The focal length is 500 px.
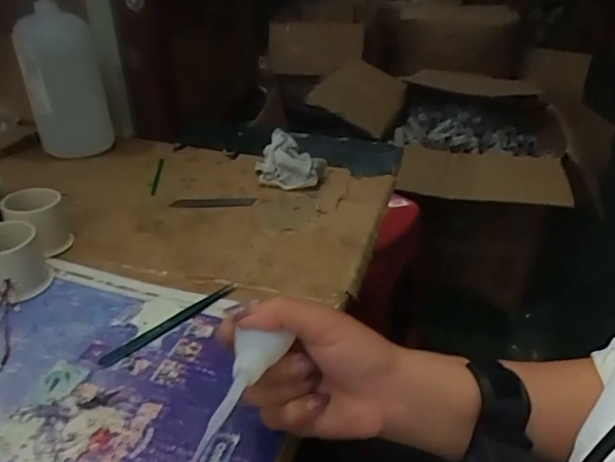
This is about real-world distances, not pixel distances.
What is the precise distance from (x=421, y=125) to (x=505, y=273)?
1.988 ft

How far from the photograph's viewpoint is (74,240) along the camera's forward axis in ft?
1.69

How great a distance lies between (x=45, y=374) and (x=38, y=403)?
0.083ft

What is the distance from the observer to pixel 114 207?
56.5cm

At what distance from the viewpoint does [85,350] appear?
38.3cm

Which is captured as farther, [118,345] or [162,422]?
[118,345]

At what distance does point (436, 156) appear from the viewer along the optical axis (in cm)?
138.5

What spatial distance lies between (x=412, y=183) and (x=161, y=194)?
766mm

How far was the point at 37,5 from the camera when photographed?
617mm

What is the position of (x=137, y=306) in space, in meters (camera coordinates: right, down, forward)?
(-0.145, 0.064, 0.430)

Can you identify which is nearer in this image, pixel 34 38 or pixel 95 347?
pixel 95 347

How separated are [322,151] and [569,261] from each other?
117.0cm

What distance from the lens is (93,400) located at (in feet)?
1.14

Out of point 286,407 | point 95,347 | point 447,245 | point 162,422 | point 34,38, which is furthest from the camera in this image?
point 447,245

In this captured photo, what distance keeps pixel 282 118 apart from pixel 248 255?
80.3 centimetres

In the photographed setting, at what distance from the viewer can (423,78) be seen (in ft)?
8.14

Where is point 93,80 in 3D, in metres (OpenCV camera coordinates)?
(-0.298, -0.209, 0.701)

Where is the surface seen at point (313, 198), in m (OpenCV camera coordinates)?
(0.007, -0.039, 0.613)

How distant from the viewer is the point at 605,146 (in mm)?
1701

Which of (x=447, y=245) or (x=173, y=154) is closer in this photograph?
(x=173, y=154)

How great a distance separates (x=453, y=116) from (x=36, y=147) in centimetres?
148.8

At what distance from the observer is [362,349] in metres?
0.29

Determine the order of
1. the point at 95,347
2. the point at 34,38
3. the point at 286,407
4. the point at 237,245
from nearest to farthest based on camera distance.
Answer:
the point at 286,407, the point at 95,347, the point at 237,245, the point at 34,38
